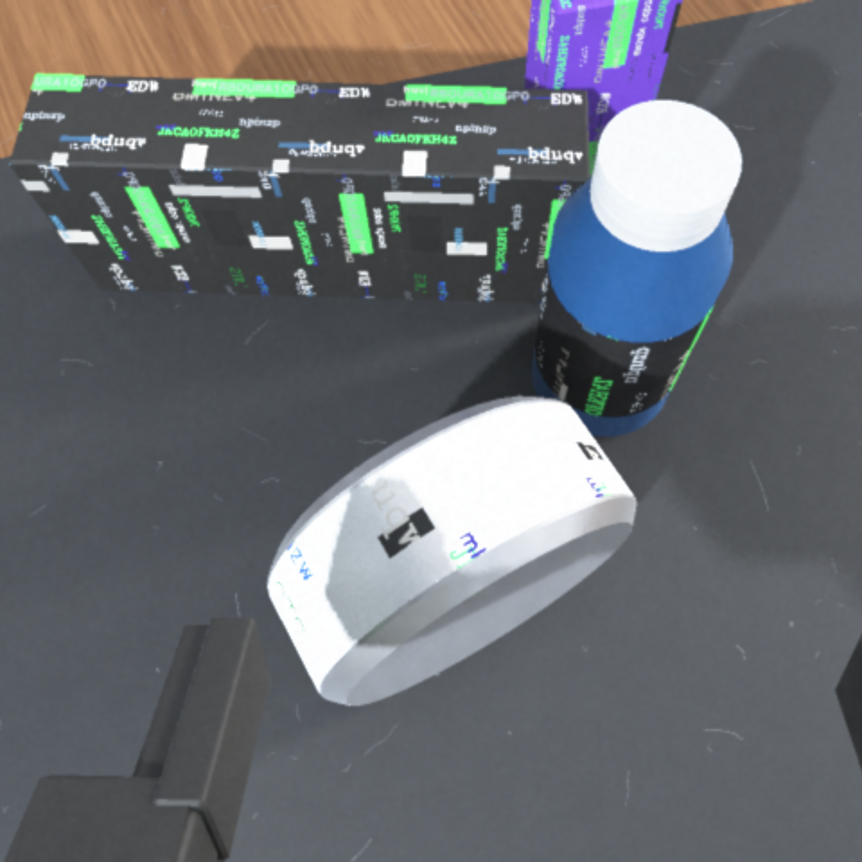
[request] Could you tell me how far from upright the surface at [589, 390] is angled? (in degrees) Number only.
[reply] 0
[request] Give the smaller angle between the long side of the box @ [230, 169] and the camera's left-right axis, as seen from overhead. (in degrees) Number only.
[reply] 3
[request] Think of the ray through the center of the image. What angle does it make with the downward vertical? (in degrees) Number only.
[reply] 23
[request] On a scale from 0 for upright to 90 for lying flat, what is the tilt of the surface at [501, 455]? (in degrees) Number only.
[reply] 71
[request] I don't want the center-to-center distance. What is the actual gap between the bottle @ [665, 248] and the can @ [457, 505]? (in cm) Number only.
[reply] 1.8
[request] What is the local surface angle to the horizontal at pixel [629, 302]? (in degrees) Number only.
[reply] 66
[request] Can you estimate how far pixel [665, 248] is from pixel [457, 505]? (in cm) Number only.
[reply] 7.3
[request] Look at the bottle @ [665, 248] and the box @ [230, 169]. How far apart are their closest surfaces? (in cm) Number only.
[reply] 0.5
